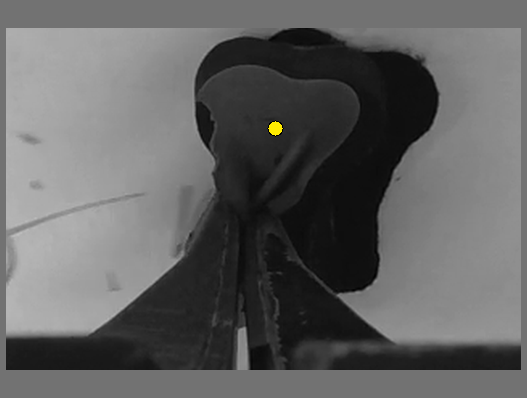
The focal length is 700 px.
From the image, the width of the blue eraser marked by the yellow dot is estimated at 33 millimetres.
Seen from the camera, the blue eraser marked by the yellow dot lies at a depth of 125 millimetres.
